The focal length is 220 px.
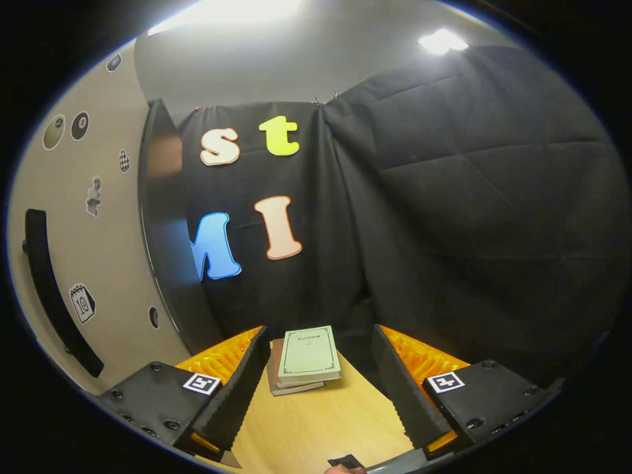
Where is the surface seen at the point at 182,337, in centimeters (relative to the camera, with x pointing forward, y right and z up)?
(33.1, -28.8, -24.0)

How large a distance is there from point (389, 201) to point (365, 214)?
11.5 cm

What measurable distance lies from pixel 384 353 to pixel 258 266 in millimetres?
749

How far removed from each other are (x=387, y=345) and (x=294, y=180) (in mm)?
847

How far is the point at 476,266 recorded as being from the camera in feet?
1.736

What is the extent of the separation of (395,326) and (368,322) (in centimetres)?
14.0

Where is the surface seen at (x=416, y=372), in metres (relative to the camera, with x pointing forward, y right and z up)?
(0.075, 0.050, -0.077)

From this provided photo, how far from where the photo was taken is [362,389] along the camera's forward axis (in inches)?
16.89

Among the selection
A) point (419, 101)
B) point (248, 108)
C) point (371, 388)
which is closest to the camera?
point (371, 388)

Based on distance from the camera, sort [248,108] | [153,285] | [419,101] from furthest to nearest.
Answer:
[248,108], [419,101], [153,285]

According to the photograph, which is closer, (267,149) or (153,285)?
(153,285)

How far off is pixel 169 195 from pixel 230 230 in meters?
0.341

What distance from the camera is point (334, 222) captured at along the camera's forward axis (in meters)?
0.869

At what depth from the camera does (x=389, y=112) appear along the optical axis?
69.1 centimetres

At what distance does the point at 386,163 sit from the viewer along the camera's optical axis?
749 millimetres

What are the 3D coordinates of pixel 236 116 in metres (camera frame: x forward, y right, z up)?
(0.829, -0.396, 0.684)

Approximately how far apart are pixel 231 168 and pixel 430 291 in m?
0.974

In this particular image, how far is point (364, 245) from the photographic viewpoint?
0.813 m

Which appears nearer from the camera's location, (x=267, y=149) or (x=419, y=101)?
(x=419, y=101)

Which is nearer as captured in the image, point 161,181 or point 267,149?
point 161,181

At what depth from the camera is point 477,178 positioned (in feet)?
1.608

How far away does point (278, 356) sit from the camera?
0.561m

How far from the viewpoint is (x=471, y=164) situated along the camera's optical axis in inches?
19.60
